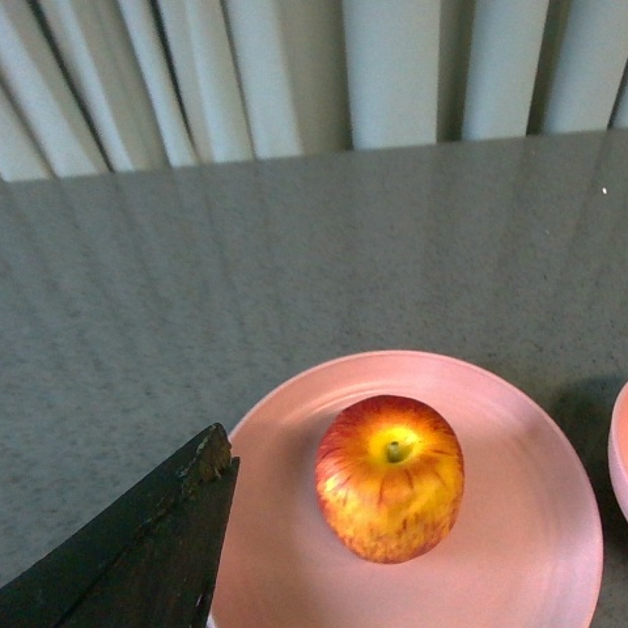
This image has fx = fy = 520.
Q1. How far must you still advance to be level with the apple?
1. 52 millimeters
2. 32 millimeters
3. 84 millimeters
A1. 3. 84 millimeters

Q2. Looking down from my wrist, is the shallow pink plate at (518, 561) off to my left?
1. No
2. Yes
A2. 1. No

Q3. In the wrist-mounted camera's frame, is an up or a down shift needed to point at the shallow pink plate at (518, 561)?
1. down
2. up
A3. 1. down

